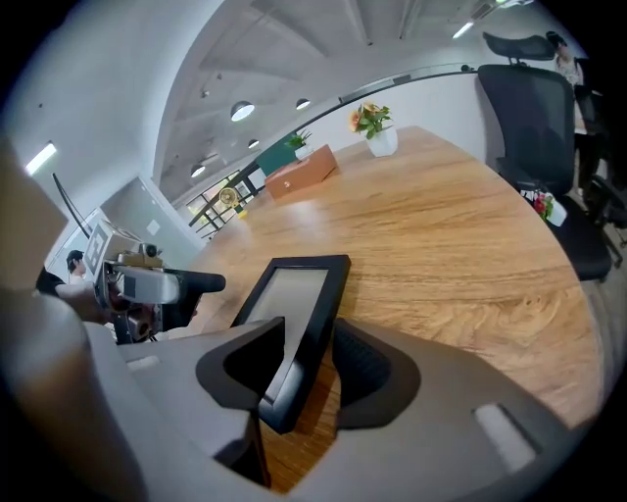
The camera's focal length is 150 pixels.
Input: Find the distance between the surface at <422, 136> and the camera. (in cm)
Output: It's about 33.0cm away.
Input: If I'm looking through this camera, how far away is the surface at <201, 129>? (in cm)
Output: Around 296.6cm.
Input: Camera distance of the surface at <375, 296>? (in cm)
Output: 11.4cm or so.
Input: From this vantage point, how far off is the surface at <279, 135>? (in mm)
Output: 5039mm or so.
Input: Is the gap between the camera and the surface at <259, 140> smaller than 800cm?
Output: yes
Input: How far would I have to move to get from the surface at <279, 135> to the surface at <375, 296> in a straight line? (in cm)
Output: Straight line: 684.5cm.
